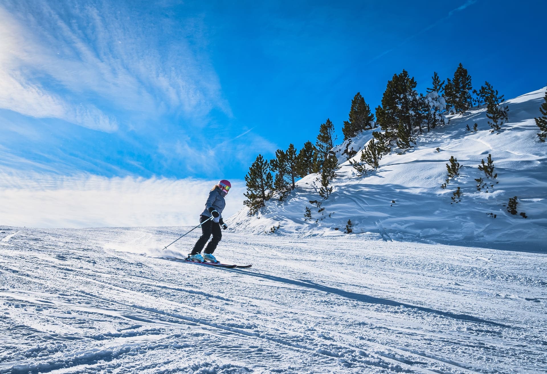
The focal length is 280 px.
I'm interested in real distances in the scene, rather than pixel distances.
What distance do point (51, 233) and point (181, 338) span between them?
1106 centimetres

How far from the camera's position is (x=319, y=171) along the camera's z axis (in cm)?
2550

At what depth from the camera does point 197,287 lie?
3418mm

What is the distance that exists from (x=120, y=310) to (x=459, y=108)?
1544 inches

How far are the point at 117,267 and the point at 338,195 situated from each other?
1737 cm

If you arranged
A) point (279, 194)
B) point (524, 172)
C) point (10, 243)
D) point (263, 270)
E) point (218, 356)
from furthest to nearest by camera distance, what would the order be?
point (279, 194)
point (524, 172)
point (10, 243)
point (263, 270)
point (218, 356)

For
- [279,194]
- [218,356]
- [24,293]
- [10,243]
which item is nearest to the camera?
[218,356]

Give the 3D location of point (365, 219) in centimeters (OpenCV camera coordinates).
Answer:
(525, 184, 1608)

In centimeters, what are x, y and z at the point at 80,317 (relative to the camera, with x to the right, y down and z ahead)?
(-148, 100, 216)

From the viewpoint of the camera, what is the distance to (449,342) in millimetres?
2168

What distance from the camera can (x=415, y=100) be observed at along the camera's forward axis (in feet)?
94.6

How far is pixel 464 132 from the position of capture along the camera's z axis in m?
24.9

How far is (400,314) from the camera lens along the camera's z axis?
9.24 ft

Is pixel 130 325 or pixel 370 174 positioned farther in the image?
pixel 370 174

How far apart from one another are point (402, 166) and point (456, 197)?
6056 millimetres

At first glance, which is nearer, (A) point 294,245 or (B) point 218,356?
(B) point 218,356

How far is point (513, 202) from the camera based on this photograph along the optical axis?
44.2 feet

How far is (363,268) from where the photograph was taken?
566 centimetres

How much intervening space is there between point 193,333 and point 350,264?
472 cm

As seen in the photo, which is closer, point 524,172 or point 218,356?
point 218,356

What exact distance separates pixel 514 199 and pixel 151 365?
17.1 metres

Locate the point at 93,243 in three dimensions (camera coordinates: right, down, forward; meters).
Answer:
(-4.94, 1.54, 7.75)

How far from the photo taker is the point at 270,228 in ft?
62.6
